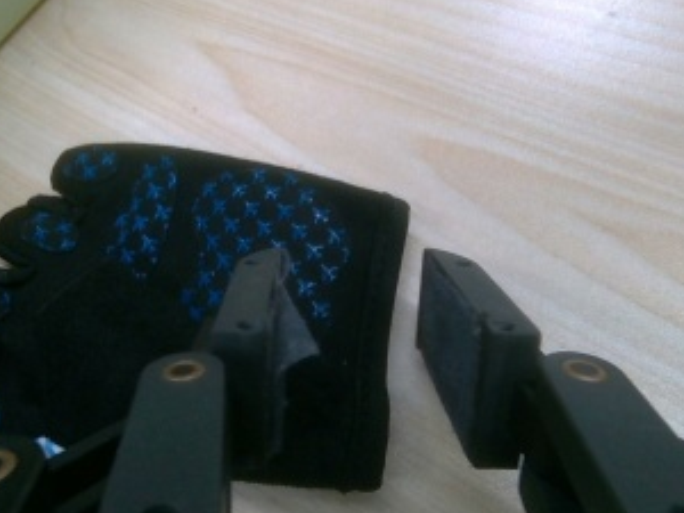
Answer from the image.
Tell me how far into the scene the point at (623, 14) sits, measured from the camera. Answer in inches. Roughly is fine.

6 inches

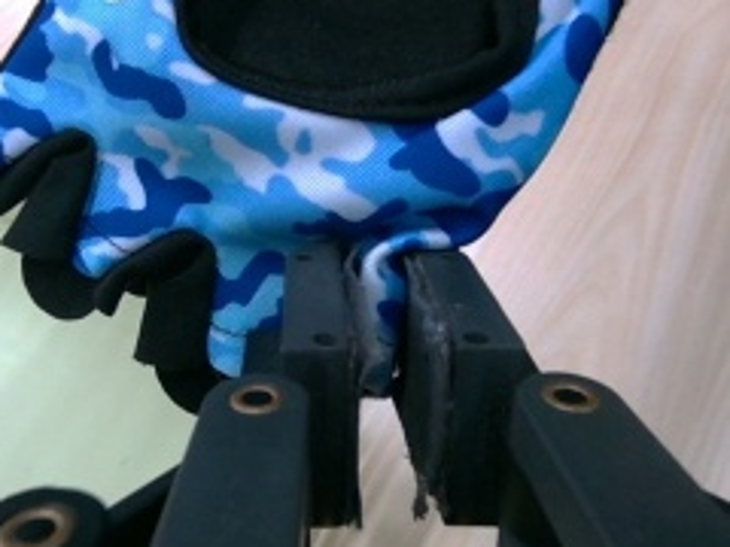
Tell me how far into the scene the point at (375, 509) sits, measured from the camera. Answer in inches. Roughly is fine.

9 inches

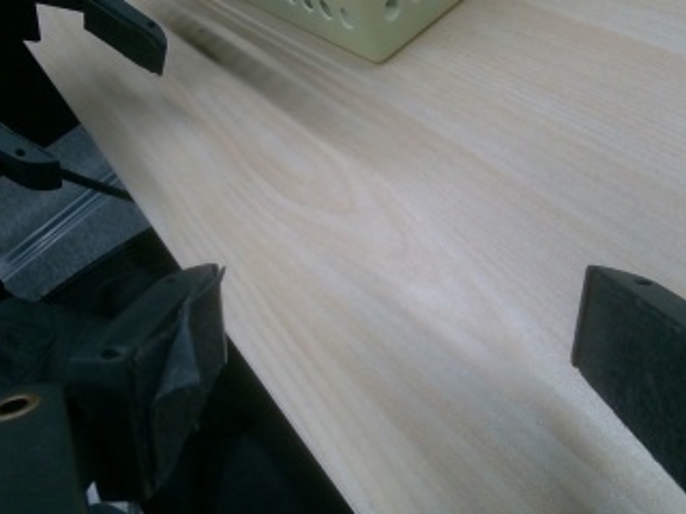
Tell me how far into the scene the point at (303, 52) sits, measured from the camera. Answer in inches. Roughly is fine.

9 inches

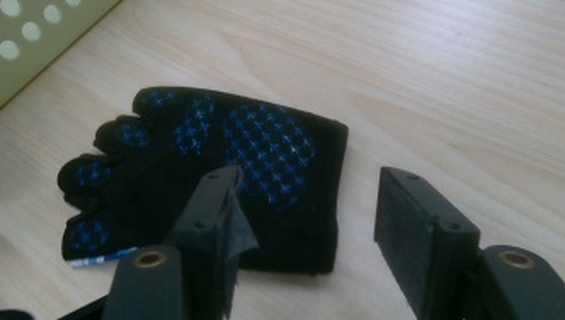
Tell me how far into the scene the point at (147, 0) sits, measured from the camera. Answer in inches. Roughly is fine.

9 inches

